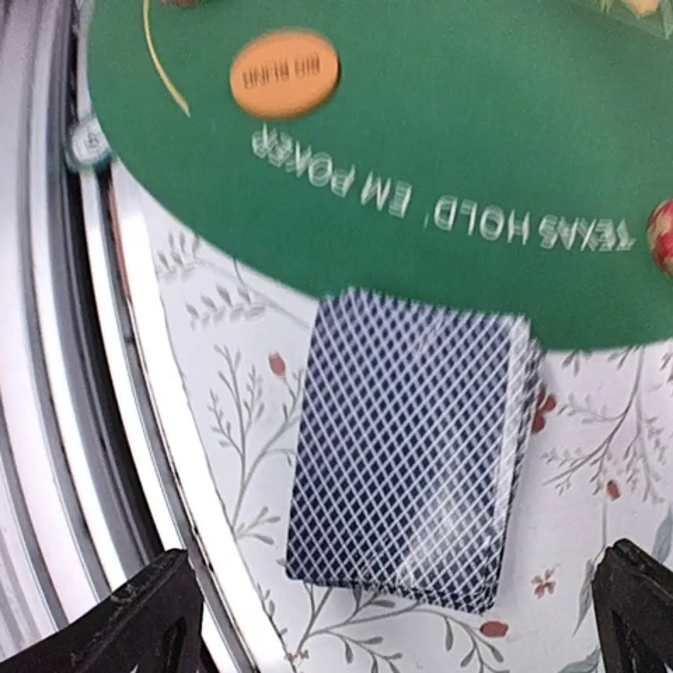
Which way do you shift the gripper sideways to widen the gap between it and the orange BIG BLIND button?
Right
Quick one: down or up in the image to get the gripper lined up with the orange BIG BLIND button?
Up
